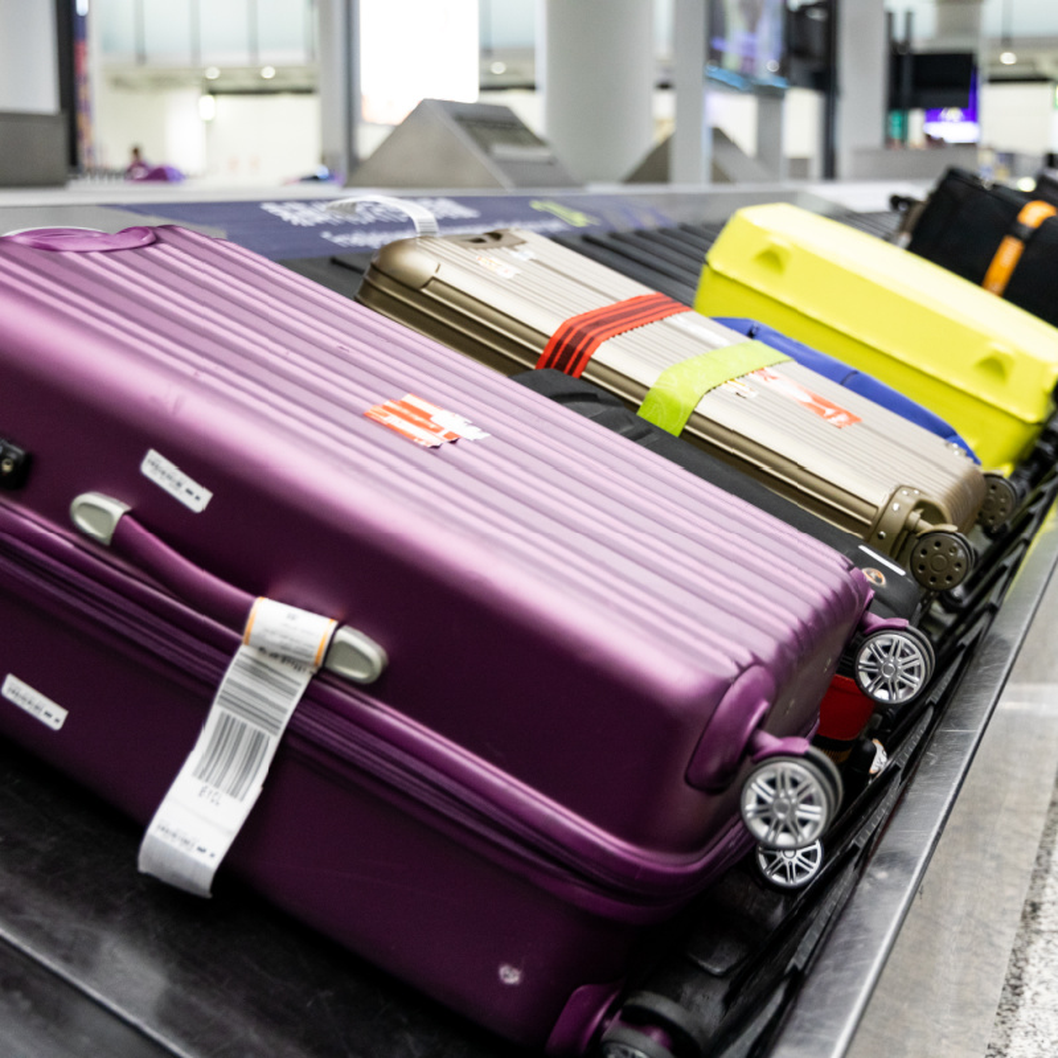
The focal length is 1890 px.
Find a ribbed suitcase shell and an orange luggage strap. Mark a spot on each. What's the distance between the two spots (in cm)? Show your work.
Ribbed suitcase shell: at (728, 422), depth ≈ 171.4 cm
Orange luggage strap: at (602, 328), depth ≈ 176.7 cm
Difference in the image plane ≈ 14.4 cm
Depth difference = 176.7 − 171.4 = 5.3 cm
Straight-line distance = √(difference in the image plane² + depth difference²) = √(14.4² + 5.3²) = 15.3 cm
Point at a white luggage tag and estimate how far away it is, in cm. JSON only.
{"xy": [234, 745], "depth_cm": 123.5}
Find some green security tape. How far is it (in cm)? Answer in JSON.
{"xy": [701, 381], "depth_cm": 174.7}
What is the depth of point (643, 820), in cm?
115.3
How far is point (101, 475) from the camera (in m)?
1.244
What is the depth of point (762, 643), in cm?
121.2
